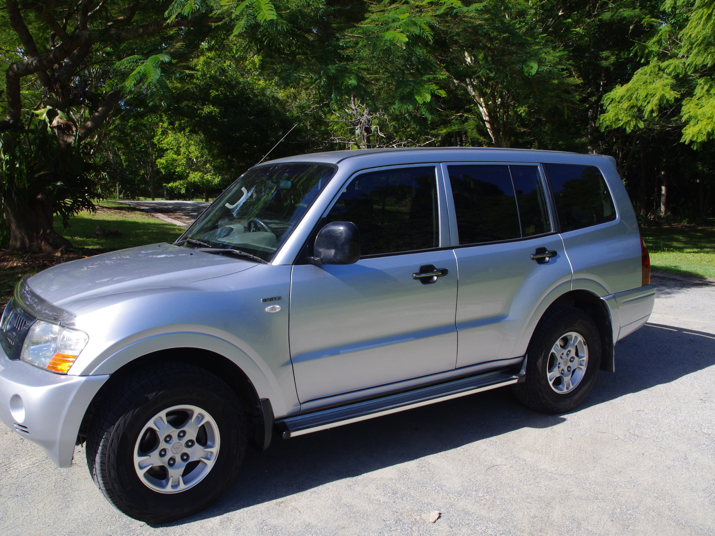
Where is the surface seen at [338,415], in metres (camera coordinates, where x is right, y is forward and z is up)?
(-0.11, 3.54, -0.86)

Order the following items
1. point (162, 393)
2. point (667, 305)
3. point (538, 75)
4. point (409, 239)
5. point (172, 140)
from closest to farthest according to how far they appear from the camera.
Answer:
1. point (162, 393)
2. point (409, 239)
3. point (667, 305)
4. point (538, 75)
5. point (172, 140)

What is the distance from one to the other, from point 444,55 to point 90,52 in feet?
22.0

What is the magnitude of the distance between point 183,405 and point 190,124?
19.9 meters

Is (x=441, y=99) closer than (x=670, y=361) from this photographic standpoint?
No

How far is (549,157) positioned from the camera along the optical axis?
476cm

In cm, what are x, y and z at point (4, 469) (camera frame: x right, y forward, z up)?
(-216, 366, -123)

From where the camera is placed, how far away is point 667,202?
2611 cm

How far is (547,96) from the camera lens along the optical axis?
12.2m

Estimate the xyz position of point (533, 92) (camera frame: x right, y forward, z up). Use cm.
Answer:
(337, 1180, 335)

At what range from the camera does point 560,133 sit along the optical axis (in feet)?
54.2

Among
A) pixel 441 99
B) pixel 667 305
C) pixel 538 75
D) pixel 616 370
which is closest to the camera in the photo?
pixel 616 370

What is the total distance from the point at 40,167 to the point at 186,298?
8790mm

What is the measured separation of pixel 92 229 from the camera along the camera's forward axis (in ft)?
51.0

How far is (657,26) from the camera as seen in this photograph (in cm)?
1637

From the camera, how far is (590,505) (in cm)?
339

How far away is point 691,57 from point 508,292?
1147 centimetres

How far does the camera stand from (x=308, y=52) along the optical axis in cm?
780

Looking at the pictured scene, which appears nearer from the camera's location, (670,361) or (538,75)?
(670,361)

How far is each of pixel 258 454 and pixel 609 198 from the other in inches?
134

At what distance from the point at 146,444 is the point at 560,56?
458 inches

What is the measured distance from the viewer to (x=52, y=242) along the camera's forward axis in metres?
10.8

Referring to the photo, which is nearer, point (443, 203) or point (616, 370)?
point (443, 203)
